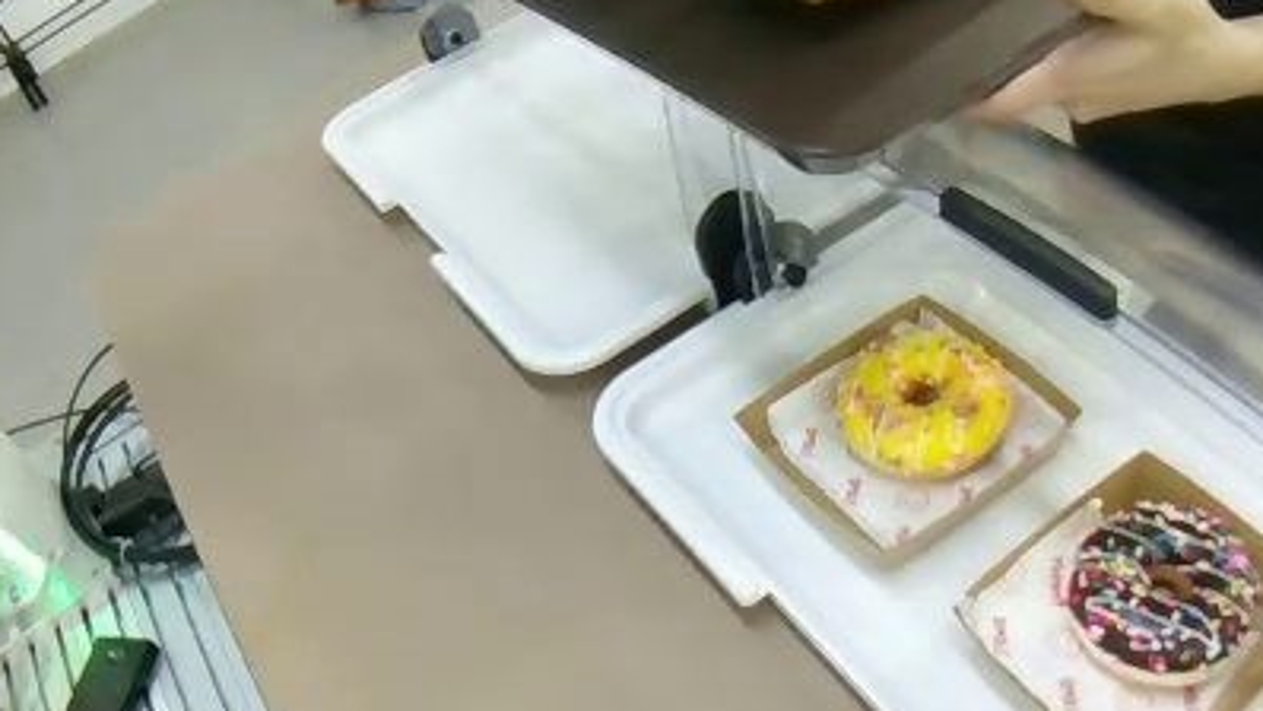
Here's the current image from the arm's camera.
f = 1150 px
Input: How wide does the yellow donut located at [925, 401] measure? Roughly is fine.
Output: Probably around 9 cm.
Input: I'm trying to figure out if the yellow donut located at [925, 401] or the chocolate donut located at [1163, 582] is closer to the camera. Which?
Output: The chocolate donut is nearer the lens.
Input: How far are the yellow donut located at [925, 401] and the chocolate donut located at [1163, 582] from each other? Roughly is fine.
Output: Around 17 cm, point to point.
